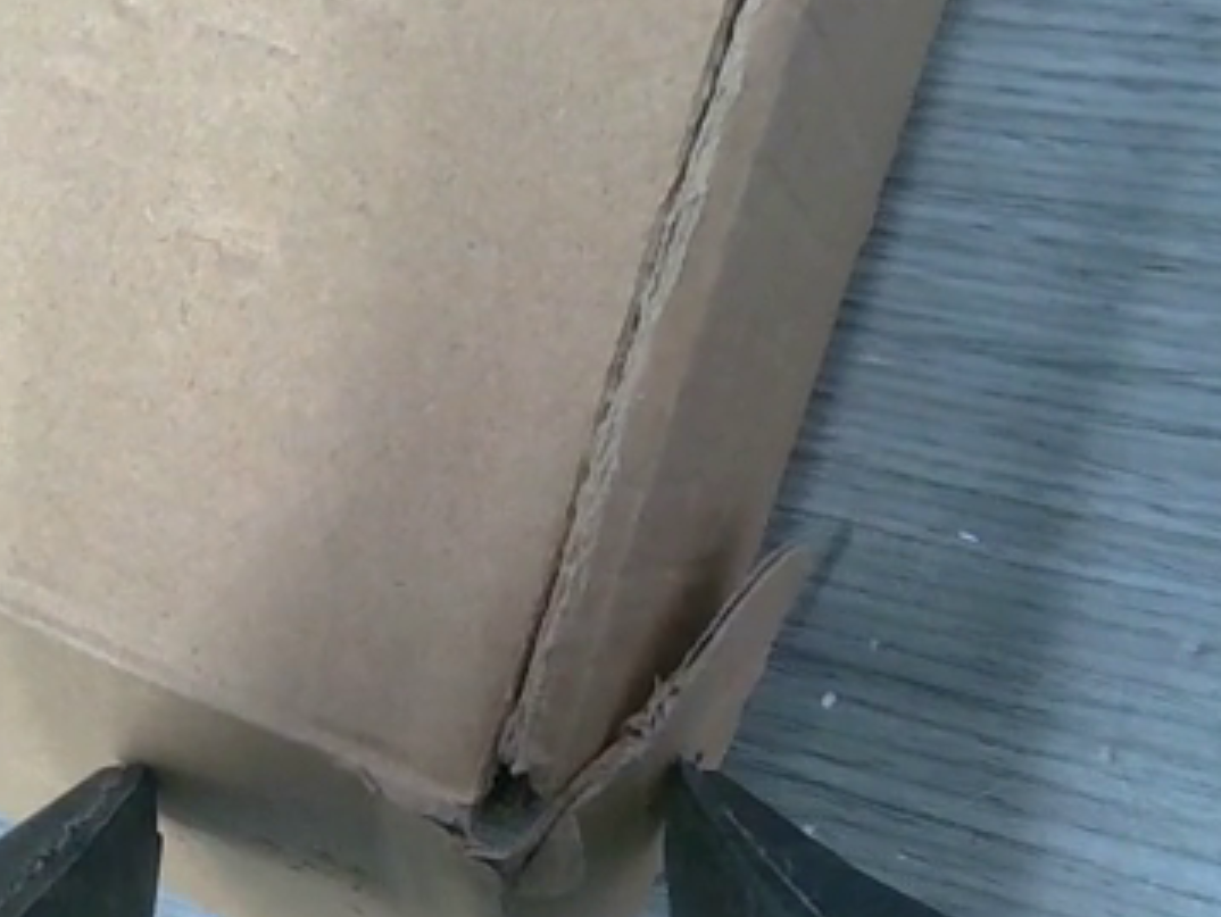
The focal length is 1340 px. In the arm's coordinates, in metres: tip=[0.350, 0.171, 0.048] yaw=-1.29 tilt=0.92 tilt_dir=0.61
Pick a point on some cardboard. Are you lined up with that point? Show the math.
Cardboard: pixel (63, 288)
Where the gripper would land if lowered vertically: (398, 789)
Gap right in the image ≈ -0.021 m
Gap up in the image ≈ 0.052 m
Image right, in the arm's axes = (cos(yaw), sin(yaw)) = (cos(-1.29), sin(-1.29)) = (0.277, -0.961)
Image up, in the arm's axes = (-sin(yaw), cos(yaw)) = (0.961, 0.277)
Move = gap right × image right + gap up × image up = -0.021 × (0.277, -0.961) + 0.052 × (0.961, 0.277) = (0.044, 0.035) m
New position = tip + move = (0.350, 0.171) + (0.044, 0.035) = (0.394, 0.206) m
Length of the move = √(0.044² + 0.035²) = 0.056 m
Lined up (within 0.02 m)? 0.056 ≥ 0.02, so no
